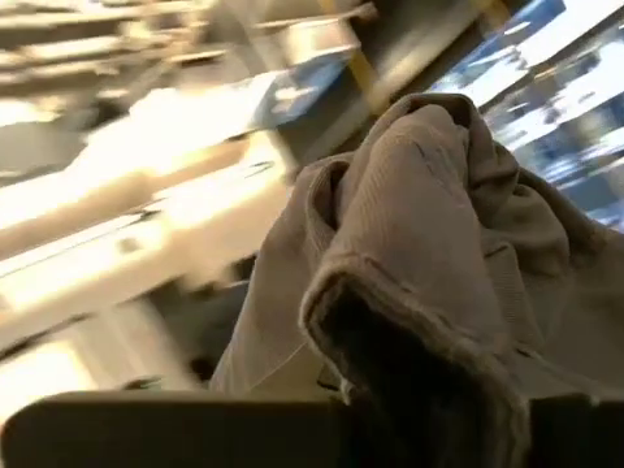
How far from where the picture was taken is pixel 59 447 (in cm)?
3.8

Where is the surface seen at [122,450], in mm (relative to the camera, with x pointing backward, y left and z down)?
(-38, 16, 19)

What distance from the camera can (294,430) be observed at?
3.5 centimetres

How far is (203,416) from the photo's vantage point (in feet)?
0.118

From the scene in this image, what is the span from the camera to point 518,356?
0.065 metres

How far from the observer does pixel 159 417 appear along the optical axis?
0.119ft

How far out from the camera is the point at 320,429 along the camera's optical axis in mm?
37

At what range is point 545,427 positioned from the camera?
4.2 centimetres

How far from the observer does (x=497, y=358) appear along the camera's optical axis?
0.209ft

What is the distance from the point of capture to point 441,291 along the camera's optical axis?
67mm

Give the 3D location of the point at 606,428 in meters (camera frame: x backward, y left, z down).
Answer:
(-0.032, -0.025, 0.016)
